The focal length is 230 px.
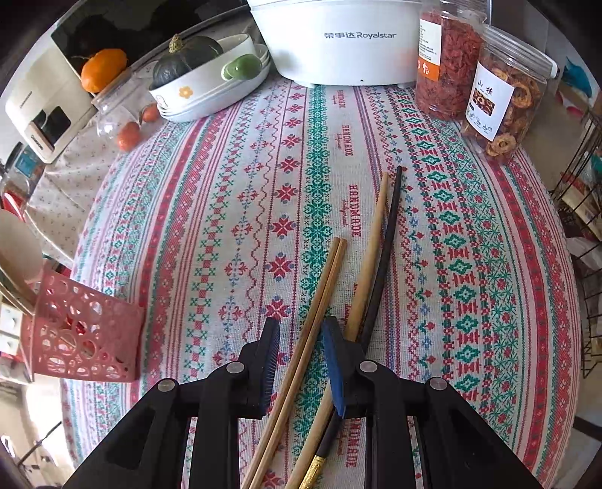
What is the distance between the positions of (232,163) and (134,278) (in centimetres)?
14.0

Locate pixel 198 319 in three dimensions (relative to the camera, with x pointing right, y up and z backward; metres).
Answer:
(-0.072, -0.038, -0.146)

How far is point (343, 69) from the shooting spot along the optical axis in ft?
0.543

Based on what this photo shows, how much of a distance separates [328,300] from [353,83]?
8.50 inches

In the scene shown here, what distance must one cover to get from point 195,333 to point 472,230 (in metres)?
0.203

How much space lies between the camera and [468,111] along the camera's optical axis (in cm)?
12.4

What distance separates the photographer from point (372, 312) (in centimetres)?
12.3

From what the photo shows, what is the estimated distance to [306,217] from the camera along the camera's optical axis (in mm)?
155

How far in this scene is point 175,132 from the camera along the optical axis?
245mm

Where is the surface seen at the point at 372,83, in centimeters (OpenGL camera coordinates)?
(7.1, 18.5, -17.5)

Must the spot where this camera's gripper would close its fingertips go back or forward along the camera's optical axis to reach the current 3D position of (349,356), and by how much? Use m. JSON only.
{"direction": "back", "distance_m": 0.043}

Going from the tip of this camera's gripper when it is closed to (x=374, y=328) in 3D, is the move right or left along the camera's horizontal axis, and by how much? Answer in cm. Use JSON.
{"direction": "right", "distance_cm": 3.9}

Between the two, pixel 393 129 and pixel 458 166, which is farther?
pixel 393 129

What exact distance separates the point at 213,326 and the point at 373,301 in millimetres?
102

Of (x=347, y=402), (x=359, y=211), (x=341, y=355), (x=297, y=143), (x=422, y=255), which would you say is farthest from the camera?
(x=297, y=143)

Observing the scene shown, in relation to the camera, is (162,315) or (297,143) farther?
(297,143)

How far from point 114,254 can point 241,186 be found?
16.4cm

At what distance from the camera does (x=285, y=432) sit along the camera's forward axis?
0.109m

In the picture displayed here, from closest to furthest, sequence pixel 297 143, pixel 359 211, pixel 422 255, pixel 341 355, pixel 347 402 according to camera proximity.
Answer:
pixel 347 402 → pixel 341 355 → pixel 422 255 → pixel 359 211 → pixel 297 143

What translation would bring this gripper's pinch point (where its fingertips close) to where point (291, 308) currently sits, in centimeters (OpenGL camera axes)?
(-0.8, 1.1, -0.7)

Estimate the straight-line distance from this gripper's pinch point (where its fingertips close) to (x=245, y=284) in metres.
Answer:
0.048

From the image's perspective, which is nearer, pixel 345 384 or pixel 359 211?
pixel 345 384

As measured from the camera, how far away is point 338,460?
9.6 centimetres

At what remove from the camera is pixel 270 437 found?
10.8 cm

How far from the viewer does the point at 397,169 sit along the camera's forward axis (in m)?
0.152

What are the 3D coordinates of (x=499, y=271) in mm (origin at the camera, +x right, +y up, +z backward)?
(128, -4, -111)

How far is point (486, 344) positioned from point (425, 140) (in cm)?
16.4
